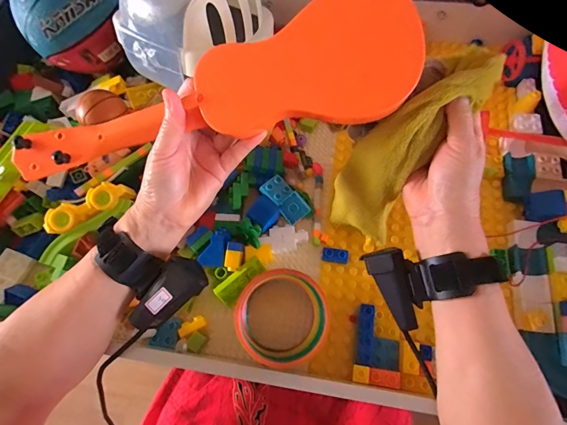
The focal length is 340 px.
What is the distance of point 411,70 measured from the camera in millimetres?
244

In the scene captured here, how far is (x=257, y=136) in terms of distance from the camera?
30.2cm

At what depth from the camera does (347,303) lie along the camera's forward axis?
1.301 ft

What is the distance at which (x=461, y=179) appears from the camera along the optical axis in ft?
0.913

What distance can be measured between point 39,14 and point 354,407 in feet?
2.186

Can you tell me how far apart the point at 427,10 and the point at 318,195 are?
332 millimetres

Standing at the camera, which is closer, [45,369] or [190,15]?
[45,369]

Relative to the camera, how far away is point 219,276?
400 mm

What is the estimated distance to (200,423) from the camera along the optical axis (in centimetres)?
44.9

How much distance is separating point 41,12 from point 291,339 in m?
0.491

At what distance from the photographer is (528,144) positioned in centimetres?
45.4

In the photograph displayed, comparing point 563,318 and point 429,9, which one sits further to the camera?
point 429,9

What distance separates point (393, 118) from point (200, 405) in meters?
0.439

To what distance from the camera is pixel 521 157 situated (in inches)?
17.75

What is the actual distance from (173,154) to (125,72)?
0.295 meters

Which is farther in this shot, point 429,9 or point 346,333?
point 429,9

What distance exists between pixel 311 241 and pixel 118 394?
0.859m

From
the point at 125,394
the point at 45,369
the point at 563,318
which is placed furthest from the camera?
the point at 125,394

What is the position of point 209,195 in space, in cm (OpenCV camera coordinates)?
(-7.1, -1.6, 32.1)

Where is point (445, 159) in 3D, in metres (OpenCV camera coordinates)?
(0.137, -0.045, 0.285)

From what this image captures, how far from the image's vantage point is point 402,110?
0.282m

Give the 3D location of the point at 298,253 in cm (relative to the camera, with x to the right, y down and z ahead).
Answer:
(1.9, 5.2, 42.5)

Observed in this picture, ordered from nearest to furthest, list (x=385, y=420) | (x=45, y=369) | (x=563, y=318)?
(x=45, y=369), (x=563, y=318), (x=385, y=420)
